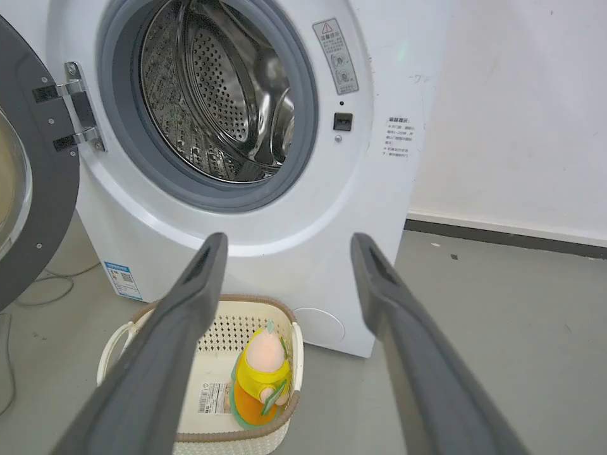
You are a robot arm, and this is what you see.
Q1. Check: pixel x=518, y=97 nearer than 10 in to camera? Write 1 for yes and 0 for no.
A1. 0

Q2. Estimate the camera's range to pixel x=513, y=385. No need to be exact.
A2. approximately 61 cm

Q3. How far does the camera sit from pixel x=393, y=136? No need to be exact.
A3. approximately 37 cm

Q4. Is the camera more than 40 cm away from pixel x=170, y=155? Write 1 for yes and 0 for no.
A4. 1

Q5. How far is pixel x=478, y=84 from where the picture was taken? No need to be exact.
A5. approximately 74 cm

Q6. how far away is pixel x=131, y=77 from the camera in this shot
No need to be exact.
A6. approximately 47 cm

